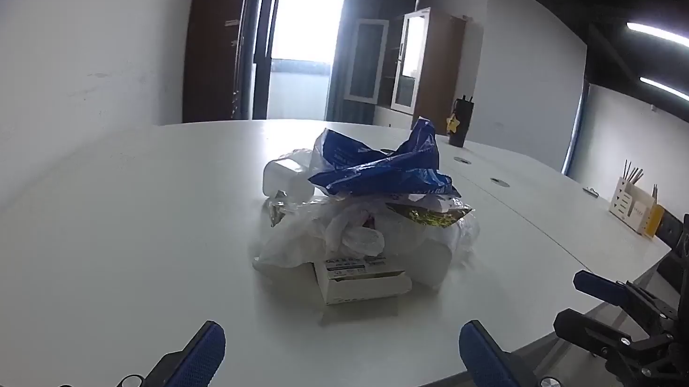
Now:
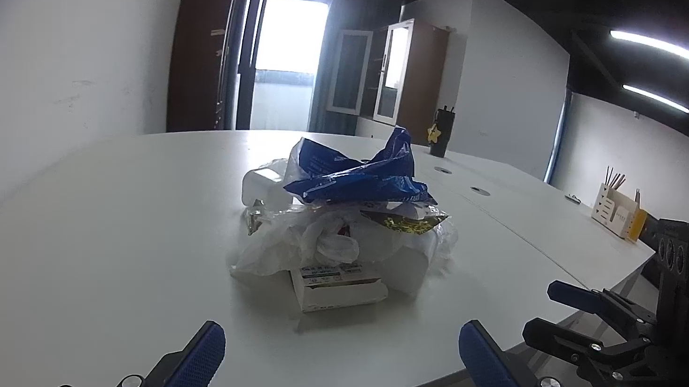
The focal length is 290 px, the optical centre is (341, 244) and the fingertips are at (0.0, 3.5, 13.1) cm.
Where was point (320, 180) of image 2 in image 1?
[345, 172]
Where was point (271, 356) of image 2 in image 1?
[294, 349]
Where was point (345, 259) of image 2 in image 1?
[370, 252]
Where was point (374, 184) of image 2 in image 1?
[398, 176]
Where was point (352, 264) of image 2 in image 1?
[377, 256]
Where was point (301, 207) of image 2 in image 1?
[324, 199]
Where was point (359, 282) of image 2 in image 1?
[384, 275]
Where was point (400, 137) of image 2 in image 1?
[424, 129]
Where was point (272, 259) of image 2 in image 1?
[296, 251]
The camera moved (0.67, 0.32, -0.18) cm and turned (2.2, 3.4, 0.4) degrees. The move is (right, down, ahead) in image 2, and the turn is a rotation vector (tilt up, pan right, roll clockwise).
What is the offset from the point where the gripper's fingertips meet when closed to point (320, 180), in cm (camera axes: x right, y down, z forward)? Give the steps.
Same point in image 1: (345, 172)
Lens distortion: small
Without the rotation = (345, 172) rotated by (-2.2, -3.4, -0.4) degrees = (327, 184)
Parallax in x = 327 - 320 = 7 px, too small to triangulate
Estimated depth ≈ 24.6 cm
Right of the camera = (x - centre x) * depth / focal length = (320 - 341) * 24.6 / 290 = -1.8 cm
Down from the camera = (y - centre y) * depth / focal length = (180 - 244) * 24.6 / 290 = -5.4 cm
From the fingertips = (right, down, depth) - fingertips = (-1.8, -5.4, 24.6) - (0.0, 3.5, 13.1) = (-1.8, -8.9, 11.5) cm
Between the fingers? no
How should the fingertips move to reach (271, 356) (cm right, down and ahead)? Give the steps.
Same point in image 1: (294, 349)
Lens distortion: small
Without the rotation = (294, 349) rotated by (-2.2, -3.4, -0.4) degrees = (276, 363)
Parallax in y = 363 - 356 = 7 px, too small to triangulate
Estimated depth ≈ 20.9 cm
Right of the camera ≈ -5.4 cm
Down from the camera ≈ 8.8 cm
From the fingertips = (right, down, depth) - fingertips = (-5.4, 8.8, 20.9) - (0.0, 3.5, 13.1) = (-5.4, 5.3, 7.8) cm
Between the fingers? no
